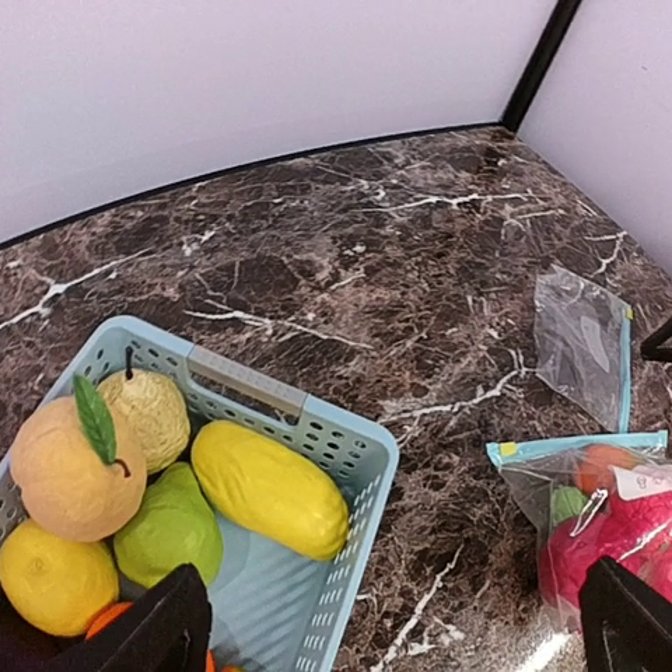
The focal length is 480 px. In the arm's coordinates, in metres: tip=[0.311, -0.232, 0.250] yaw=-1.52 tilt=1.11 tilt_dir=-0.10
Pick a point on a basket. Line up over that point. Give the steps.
Basket: at (280, 605)
Going straight down, the gripper lands at: (293, 635)
Error right in the image ~ -0.010 m
Error up in the image ~ 0.021 m
Image right, in the arm's axes = (cos(yaw), sin(yaw)) = (cos(-1.52), sin(-1.52)) = (0.051, -0.999)
Image up, in the arm's axes = (-sin(yaw), cos(yaw)) = (0.999, 0.051)
Move = error right * image right + error up * image up = -0.010 * (0.051, -0.999) + 0.021 * (0.999, 0.051) = (0.020, 0.011) m
Goal = tip + move = (0.311, -0.232) + (0.020, 0.011) = (0.331, -0.221) m
Distance to move = sqrt(0.020**2 + 0.011**2) = 0.023 m
Already lined up (within 0.02 m)? 0.023 >= 0.02, so no
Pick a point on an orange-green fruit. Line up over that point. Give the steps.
Orange-green fruit: at (81, 497)
Going straight down, the gripper lands at: (293, 635)
Error right in the image ~ -0.117 m
Error up in the image ~ 0.043 m
Image right, in the arm's axes = (cos(yaw), sin(yaw)) = (cos(-1.52), sin(-1.52)) = (0.051, -0.999)
Image up, in the arm's axes = (-sin(yaw), cos(yaw)) = (0.999, 0.051)
Move = error right * image right + error up * image up = -0.117 * (0.051, -0.999) + 0.043 * (0.999, 0.051) = (0.037, 0.119) m
Goal = tip + move = (0.311, -0.232) + (0.037, 0.119) = (0.348, -0.113) m
Distance to move = sqrt(0.037**2 + 0.119**2) = 0.125 m
Already lined up (within 0.02 m)? 0.125 >= 0.02, so no
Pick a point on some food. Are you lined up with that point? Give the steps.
Food: at (268, 489)
Going straight down, the gripper lands at: (293, 635)
Error right in the image ~ -0.026 m
Error up in the image ~ 0.084 m
Image right, in the arm's axes = (cos(yaw), sin(yaw)) = (cos(-1.52), sin(-1.52)) = (0.051, -0.999)
Image up, in the arm's axes = (-sin(yaw), cos(yaw)) = (0.999, 0.051)
Move = error right * image right + error up * image up = -0.026 * (0.051, -0.999) + 0.084 * (0.999, 0.051) = (0.083, 0.030) m
Goal = tip + move = (0.311, -0.232) + (0.083, 0.030) = (0.394, -0.202) m
Distance to move = sqrt(0.083**2 + 0.030**2) = 0.088 m
Lined up (within 0.02 m)? 0.088 >= 0.02, so no
